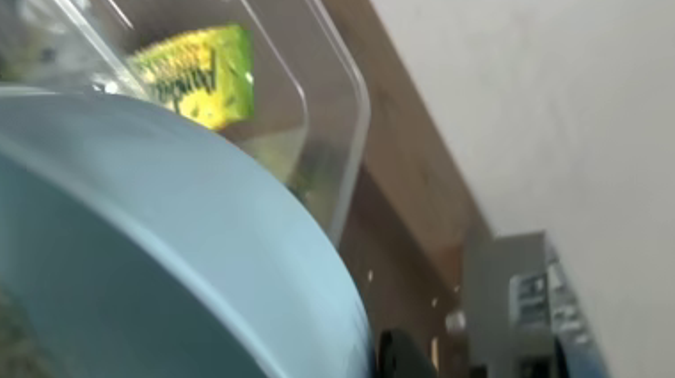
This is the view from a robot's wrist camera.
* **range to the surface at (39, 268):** 12 cm
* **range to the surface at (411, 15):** 62 cm
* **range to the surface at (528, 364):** 57 cm
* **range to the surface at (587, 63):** 62 cm
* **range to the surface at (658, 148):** 68 cm
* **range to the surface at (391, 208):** 54 cm
